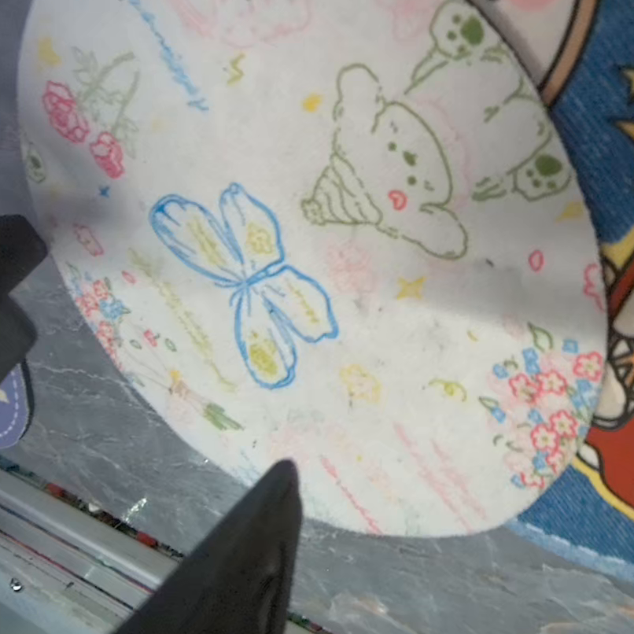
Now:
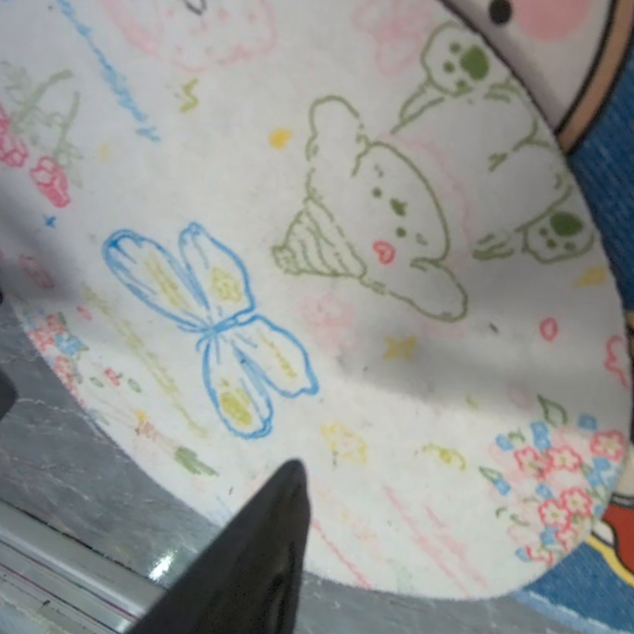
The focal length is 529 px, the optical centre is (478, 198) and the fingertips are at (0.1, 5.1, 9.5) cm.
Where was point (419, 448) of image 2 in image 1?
[425, 383]
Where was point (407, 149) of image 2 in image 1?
[418, 107]
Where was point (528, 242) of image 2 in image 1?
[518, 183]
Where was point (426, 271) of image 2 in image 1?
[433, 215]
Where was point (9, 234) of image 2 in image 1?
[65, 205]
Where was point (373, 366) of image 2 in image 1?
[386, 306]
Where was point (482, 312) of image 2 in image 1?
[480, 249]
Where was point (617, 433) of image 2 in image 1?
[595, 355]
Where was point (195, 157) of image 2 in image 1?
[238, 124]
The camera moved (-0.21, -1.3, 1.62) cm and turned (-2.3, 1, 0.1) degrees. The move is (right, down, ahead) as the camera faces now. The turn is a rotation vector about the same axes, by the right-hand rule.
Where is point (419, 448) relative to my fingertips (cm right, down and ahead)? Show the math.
Match in image 1: (425, 383)
Lens distortion: small
With the camera's turn undone = (425, 383) rotated by (2.3, -1, -0.1) degrees = (417, 360)
Disparity in y = 360 - 448 = -88 px
Pixels from centre = 360 - 198 = 162 px
Depth = (focal length * move down - pixels from centre * move ahead) / disparity = (529 * (-1.3) - 162 * 1.62) / (-88) = (-687.7 - 262.44) / (-88) = -950.14 / (-88) = 10.8 cm
Right of the camera ≈ -1.2 cm
Down from the camera ≈ 4.8 cm
From the fingertips = (right, down, depth) - fingertips = (-1.2, 4.8, 10.8) - (0.1, 5.1, 9.5) = (-1.3, -0.3, 1.3) cm
Between the fingers? maybe
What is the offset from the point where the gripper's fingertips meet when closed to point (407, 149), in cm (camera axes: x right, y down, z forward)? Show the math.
Match in image 1: (418, 107)
Lens distortion: small
With the camera's turn undone = (418, 107) rotated by (2.3, -1, -0.1) degrees = (408, 85)
Disparity in y = 85 - 149 = -64 px
Pixels from centre = 85 - 198 = -113 px
Depth = (focal length * move down - pixels from centre * move ahead) / disparity = (529 * (-1.3) - (-113) * 1.62) / (-64) = (-687.7 - (-183.06)) / (-64) = -504.64 / (-64) = 7.9 cm
Right of the camera = (x - centre x) * depth / focal length = (407 - 478) * 7.9 / 529 = -1.1 cm
Down from the camera = (y - centre y) * depth / focal length = (149 - 198) * 7.9 / 529 = -0.7 cm
From the fingertips = (right, down, depth) - fingertips = (-1.1, -0.7, 7.9) - (0.1, 5.1, 9.5) = (-1.2, -5.8, -1.6) cm
Between the fingers? no
